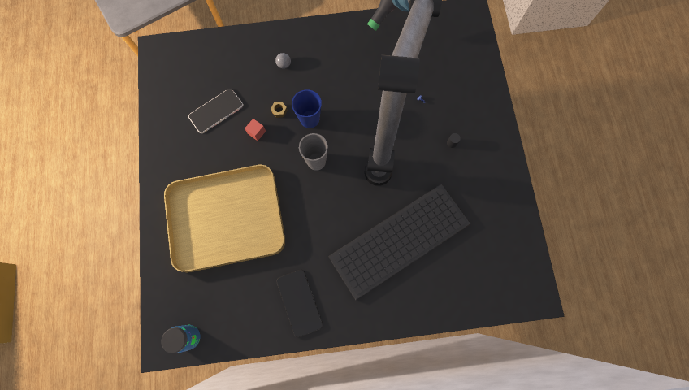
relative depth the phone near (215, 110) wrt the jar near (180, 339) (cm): 23.6
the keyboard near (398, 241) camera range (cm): 110.0
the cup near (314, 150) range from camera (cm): 115.8
